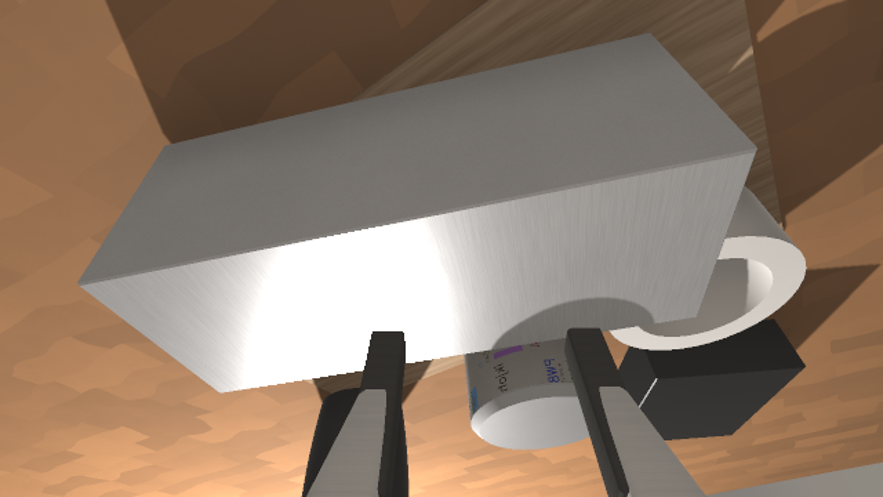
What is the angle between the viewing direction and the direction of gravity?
47°.
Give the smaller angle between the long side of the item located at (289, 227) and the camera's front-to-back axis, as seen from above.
81°.
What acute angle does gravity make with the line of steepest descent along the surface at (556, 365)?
0°.
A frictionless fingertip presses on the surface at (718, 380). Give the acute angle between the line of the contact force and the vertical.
1°.
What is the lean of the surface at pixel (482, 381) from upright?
0°.
